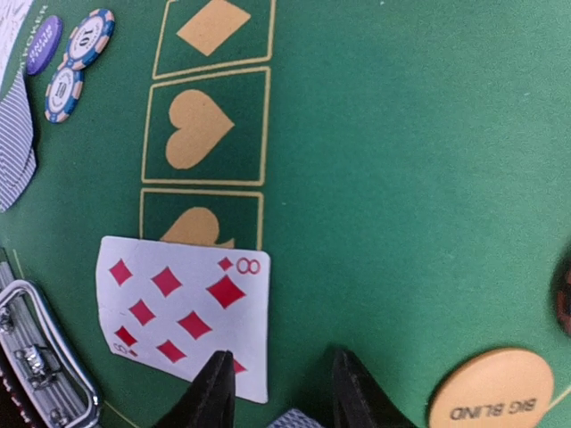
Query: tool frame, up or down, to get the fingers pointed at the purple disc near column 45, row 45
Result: Up.
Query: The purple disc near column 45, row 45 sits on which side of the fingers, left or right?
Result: Left.
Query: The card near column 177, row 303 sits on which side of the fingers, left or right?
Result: Left.
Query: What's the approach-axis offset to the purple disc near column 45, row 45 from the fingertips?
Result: 11.8 centimetres.
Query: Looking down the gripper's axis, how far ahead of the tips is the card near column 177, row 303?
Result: 2.3 centimetres.
